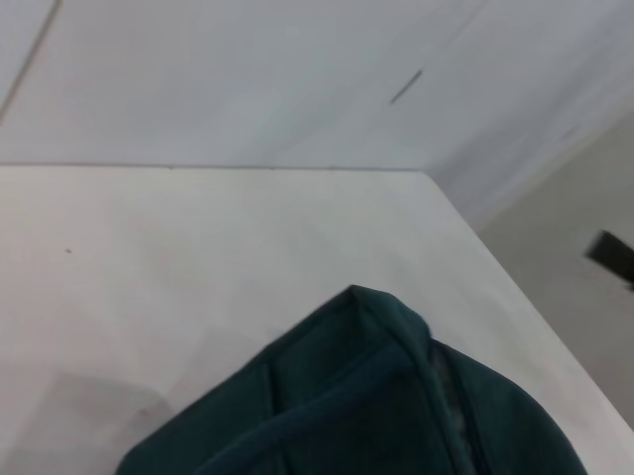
### Range to the surface at (187, 186) in millimetres? No need to be exact.
Approximately 490 mm.

### For the log: distance between the surface at (128, 381) and the surface at (606, 87) in millimetres? No need to be exact.
roughly 985 mm

### How far away does the surface at (297, 43) sit from the point where this was shot in millimetres? No need to be exact.
437 mm from the camera.

### Camera distance of the surface at (128, 381) in millimetres? No need to be exact.
340 mm, roughly.

### Please tell me the depth of the surface at (409, 283) as seen from the camera. Answer in millimetres. No need to be exact.
646 mm, roughly.

### Distance of the surface at (587, 103) from the lens in millimetres? No need to be exact.
About 1065 mm from the camera.

### Guess how far the surface at (404, 160) is from the lens. Answer in millimetres. No need to be exact.
About 793 mm from the camera.

